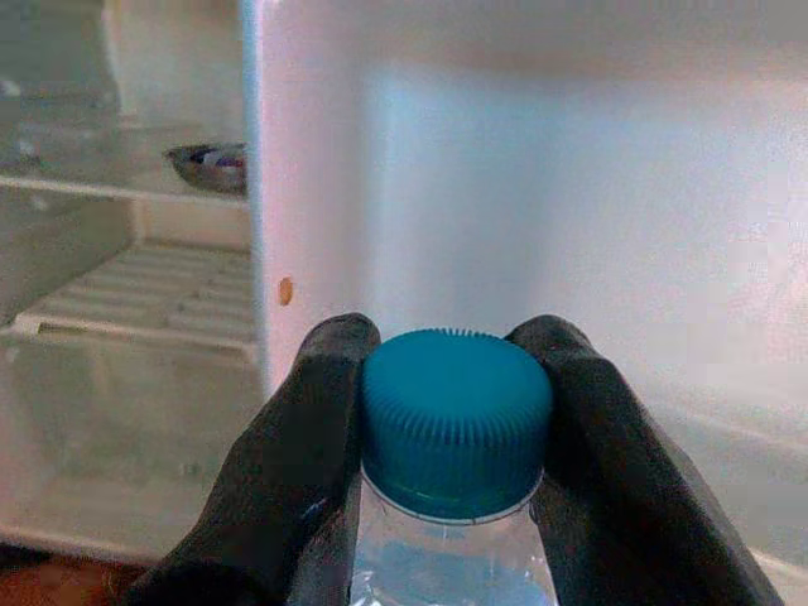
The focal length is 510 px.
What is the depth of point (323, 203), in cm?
24.6
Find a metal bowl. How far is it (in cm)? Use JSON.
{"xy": [229, 179], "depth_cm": 45.5}
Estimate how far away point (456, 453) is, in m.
0.07
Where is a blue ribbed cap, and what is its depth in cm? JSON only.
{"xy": [456, 403], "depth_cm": 6.9}
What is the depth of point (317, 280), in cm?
26.1
